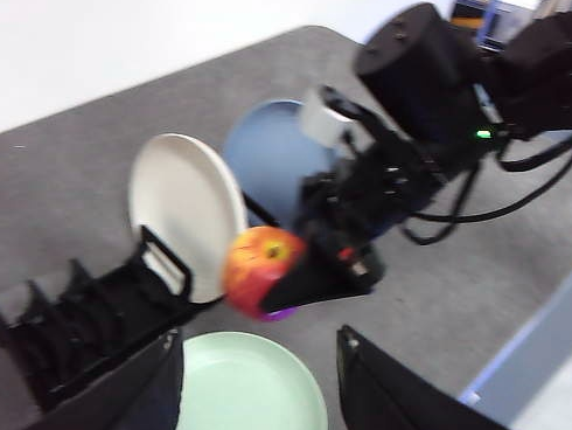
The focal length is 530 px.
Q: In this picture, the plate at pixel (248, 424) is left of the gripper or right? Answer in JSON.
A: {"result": "left"}
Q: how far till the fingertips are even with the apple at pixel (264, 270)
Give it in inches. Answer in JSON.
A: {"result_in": 9.8}
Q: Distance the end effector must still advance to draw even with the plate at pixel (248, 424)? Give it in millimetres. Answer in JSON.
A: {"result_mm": 327}
